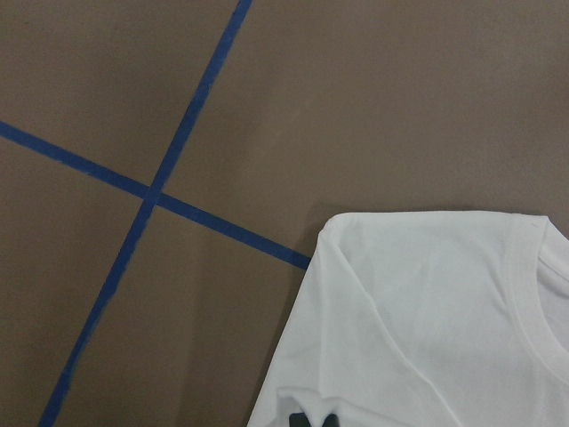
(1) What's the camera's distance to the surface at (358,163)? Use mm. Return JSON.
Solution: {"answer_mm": 318}
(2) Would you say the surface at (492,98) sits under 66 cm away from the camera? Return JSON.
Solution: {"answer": true}
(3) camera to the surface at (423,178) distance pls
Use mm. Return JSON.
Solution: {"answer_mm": 321}
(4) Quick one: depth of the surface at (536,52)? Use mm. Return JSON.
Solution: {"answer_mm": 336}
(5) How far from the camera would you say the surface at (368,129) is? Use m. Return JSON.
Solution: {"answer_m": 0.321}
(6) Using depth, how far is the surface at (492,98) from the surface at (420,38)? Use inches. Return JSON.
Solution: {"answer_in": 3.0}
